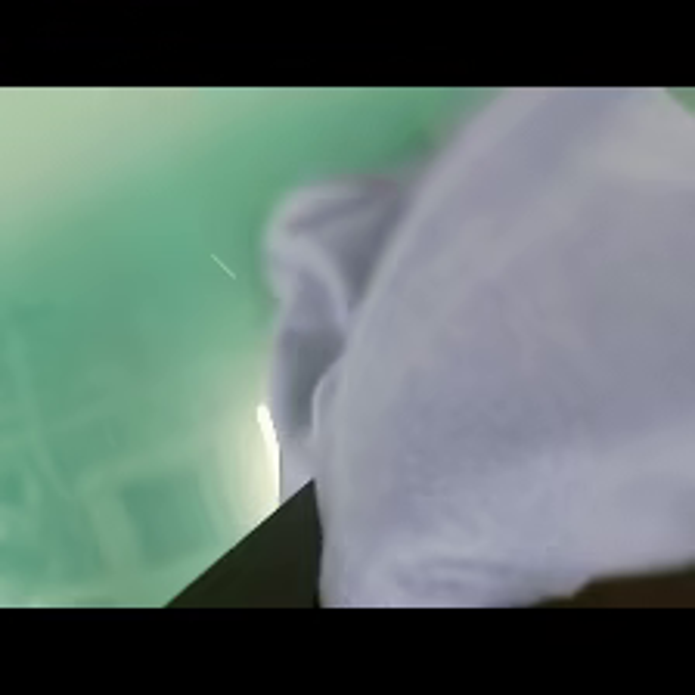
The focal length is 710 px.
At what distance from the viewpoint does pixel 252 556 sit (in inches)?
4.81

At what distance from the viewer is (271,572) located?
0.380ft

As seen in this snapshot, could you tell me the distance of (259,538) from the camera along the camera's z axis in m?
0.127
